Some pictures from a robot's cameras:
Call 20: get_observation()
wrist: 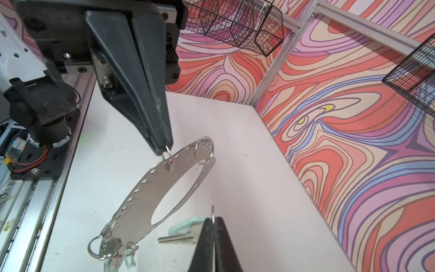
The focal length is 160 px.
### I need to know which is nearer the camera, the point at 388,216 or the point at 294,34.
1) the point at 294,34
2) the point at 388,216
2

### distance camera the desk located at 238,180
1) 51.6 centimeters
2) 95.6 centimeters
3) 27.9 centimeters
1

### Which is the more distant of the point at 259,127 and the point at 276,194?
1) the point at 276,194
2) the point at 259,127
2

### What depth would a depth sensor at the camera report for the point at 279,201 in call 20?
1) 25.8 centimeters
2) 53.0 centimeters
2

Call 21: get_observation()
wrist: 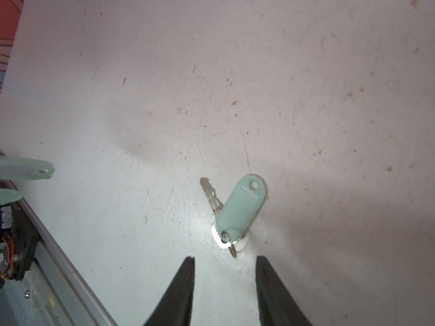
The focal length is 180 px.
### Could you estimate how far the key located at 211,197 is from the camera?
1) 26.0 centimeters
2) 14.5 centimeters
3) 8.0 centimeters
2

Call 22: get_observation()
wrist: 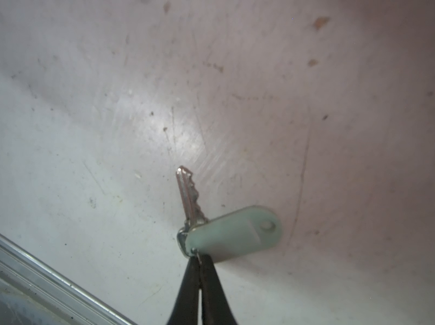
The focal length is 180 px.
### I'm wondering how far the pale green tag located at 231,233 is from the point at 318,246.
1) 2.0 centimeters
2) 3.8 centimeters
2

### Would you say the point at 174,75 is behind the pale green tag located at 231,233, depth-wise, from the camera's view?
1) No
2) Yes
1

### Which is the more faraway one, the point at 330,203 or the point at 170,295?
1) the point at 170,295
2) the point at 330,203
1

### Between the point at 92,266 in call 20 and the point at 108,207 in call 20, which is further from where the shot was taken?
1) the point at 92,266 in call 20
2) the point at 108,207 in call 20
2

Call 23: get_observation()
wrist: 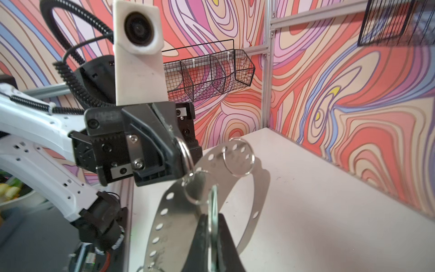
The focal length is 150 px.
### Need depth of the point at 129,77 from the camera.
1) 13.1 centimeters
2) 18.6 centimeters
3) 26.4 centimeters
1

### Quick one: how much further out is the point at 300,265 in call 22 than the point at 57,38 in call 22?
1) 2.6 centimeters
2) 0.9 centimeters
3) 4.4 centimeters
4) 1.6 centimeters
1

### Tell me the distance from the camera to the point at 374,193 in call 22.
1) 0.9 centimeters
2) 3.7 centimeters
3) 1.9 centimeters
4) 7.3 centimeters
4

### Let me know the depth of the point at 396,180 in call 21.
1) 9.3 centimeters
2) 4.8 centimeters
1

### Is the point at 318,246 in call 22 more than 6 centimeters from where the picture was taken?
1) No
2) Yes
2

